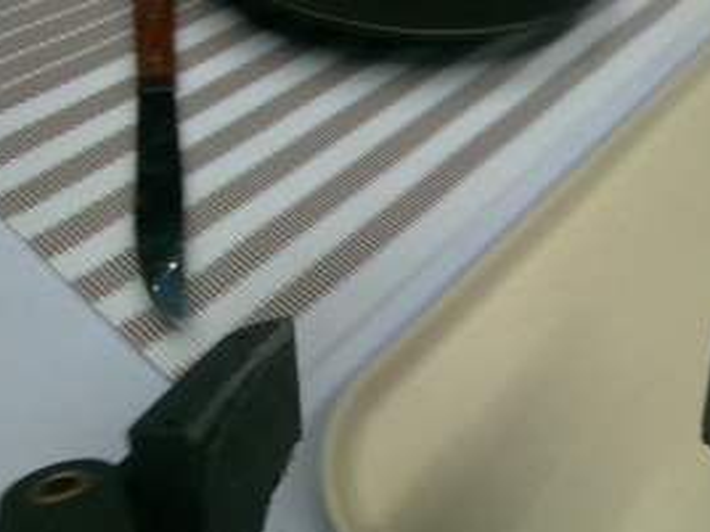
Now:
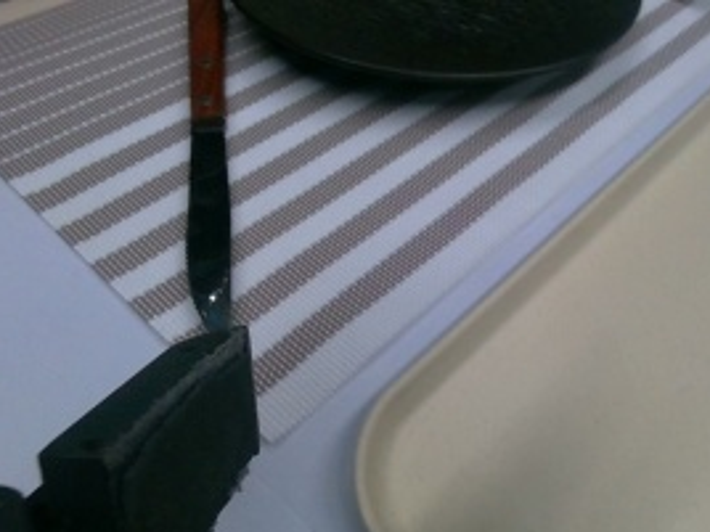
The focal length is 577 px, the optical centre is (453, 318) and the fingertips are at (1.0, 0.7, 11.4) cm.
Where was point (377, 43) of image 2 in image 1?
out of view
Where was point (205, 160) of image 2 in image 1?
[154, 123]
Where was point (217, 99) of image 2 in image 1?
[166, 55]
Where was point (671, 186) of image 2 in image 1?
[654, 154]
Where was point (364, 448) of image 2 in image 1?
[332, 440]
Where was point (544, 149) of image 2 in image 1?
[523, 113]
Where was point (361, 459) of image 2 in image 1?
[328, 452]
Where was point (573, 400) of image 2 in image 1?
[550, 382]
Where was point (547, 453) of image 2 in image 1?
[522, 439]
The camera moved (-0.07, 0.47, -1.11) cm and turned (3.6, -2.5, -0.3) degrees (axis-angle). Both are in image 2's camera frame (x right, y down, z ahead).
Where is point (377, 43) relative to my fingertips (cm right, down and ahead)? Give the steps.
In image 1: out of view, so can't triangulate
Estimated depth ≈ 25.6 cm
Right of the camera = (x - centre x) · depth / focal length = (377 - 453) · 25.6 / 577 = -3.4 cm
Down from the camera = (y - centre y) · depth / focal length = (43 - 318) · 25.6 / 577 = -12.2 cm
Offset = (right, down, depth) - fingertips = (-3.4, -12.2, 25.6) - (1.0, 0.7, 11.4) = (-4.4, -12.9, 14.2) cm
Between the fingers? no
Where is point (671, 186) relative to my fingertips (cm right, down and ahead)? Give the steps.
In image 1: (654, 154)
Lens distortion: small, but the point shifts too little to triangulate reliably
Estimated depth ≈ 23.3 cm
Right of the camera = (x - centre x) · depth / focal length = (671 - 453) · 23.3 / 577 = 8.8 cm
Down from the camera = (y - centre y) · depth / focal length = (186 - 318) · 23.3 / 577 = -5.3 cm
Offset = (right, down, depth) - fingertips = (8.8, -5.3, 23.3) - (1.0, 0.7, 11.4) = (7.8, -6.0, 11.9) cm
Between the fingers? no
